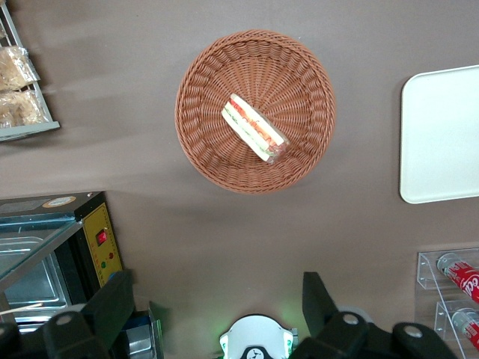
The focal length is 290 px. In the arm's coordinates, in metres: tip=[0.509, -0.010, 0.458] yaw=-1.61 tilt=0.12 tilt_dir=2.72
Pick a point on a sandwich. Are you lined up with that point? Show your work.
Sandwich: at (254, 128)
Going straight down, the gripper lands at: (243, 148)
Offset right in the picture ≈ 0.022 m
Offset up in the picture ≈ 0.049 m
Picture right, in the arm's axes = (cos(yaw), sin(yaw)) = (cos(-1.61), sin(-1.61)) = (-0.039, -0.999)
Picture up, in the arm's axes = (-sin(yaw), cos(yaw)) = (0.999, -0.039)
Move = offset right × picture right + offset up × picture up = 0.022 × (-0.039, -0.999) + 0.049 × (0.999, -0.039) = (0.048, -0.024) m
Target = tip + move = (0.509, -0.010) + (0.048, -0.024) = (0.557, -0.034) m
Distance to move = √(0.048² + (-0.024)²) = 0.054 m
Lined up (within 0.02 m)? 0.054 ≥ 0.02, so no
